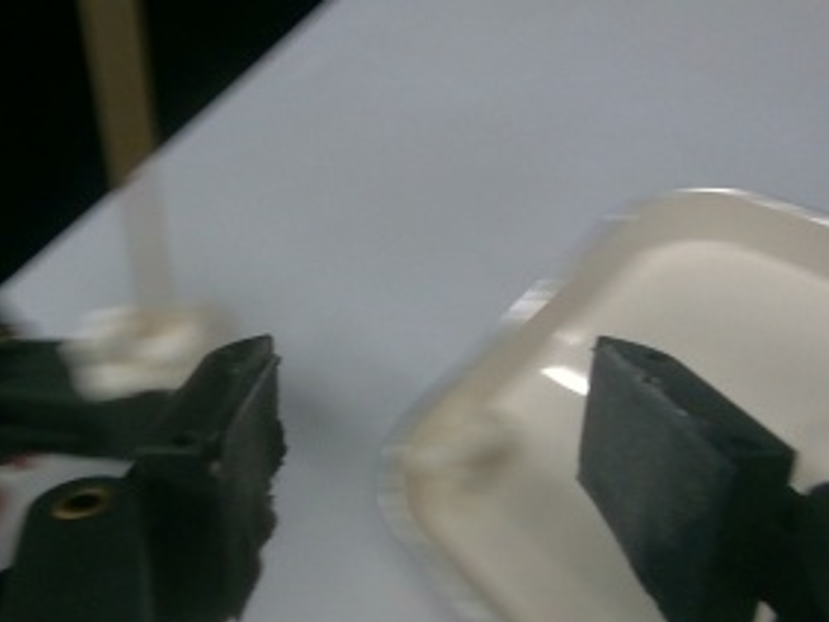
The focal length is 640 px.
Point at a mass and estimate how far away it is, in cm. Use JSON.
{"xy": [131, 352], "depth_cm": 13.9}
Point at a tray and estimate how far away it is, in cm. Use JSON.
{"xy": [688, 234], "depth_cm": 21.4}
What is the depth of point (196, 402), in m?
0.083
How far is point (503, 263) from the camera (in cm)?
25.0
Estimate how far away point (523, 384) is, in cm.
21.3
